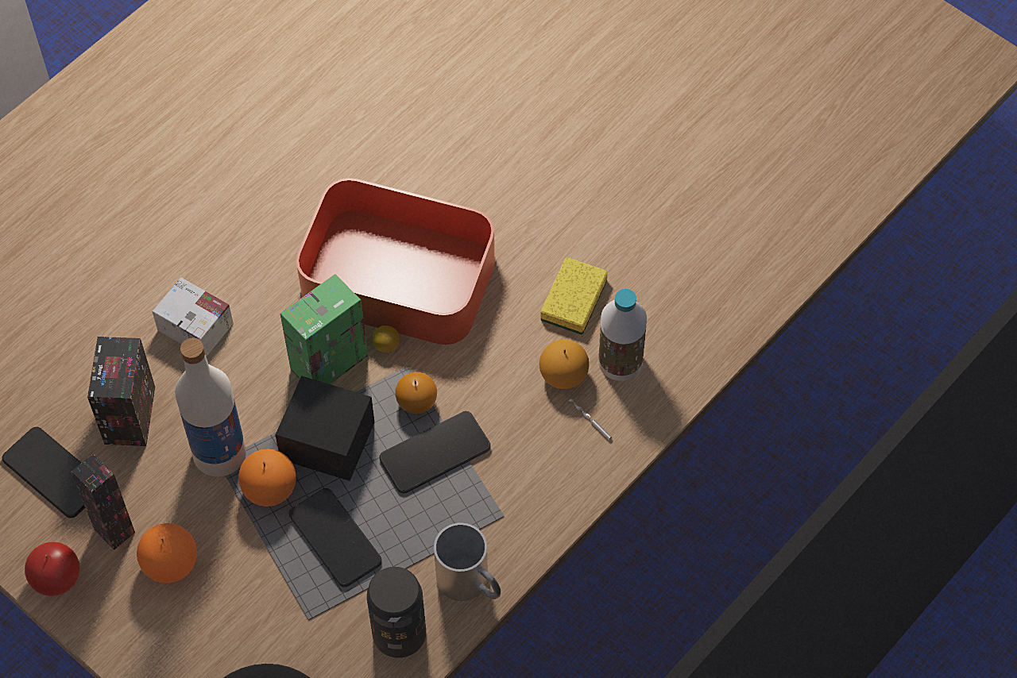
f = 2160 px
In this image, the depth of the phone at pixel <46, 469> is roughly 10.1ft.
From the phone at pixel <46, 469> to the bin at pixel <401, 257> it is 2.0ft.
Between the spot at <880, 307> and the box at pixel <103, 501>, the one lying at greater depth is the spot at <880, 307>.
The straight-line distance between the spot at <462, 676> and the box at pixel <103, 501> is 3.3ft.
